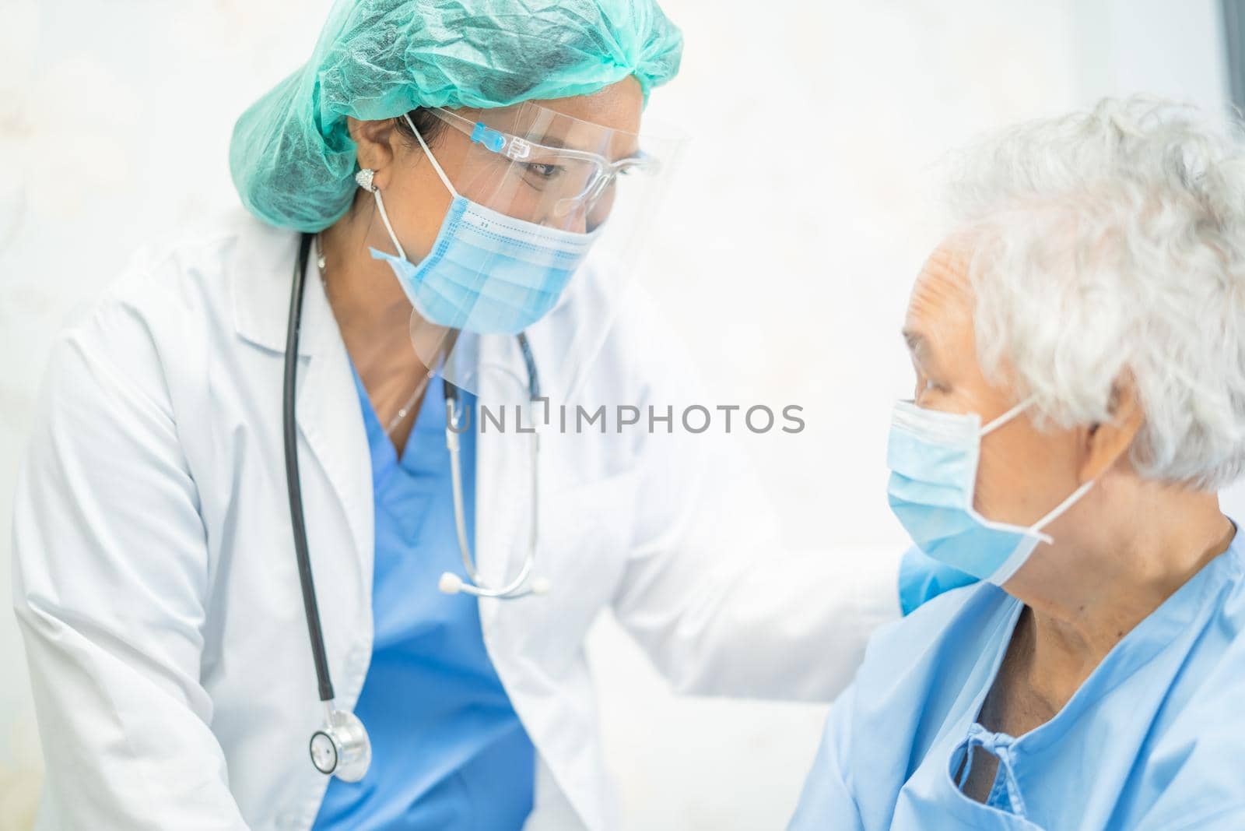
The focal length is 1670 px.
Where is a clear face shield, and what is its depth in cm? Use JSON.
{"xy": [532, 244], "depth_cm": 114.0}
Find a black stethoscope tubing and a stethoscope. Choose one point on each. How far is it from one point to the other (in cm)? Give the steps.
Black stethoscope tubing: at (292, 457), depth: about 116.9 cm
Stethoscope: at (345, 727), depth: about 114.5 cm
Difference across the image: about 18.8 cm
Depth difference = 116.9 - 114.5 = 2.4 cm
Distance = sqrt(difference across the image^2 + depth difference^2) = sqrt(18.8^2 + 2.4^2) = 19.0 cm
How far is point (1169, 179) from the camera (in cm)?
98.3
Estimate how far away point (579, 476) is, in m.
1.293
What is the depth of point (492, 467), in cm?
125.8
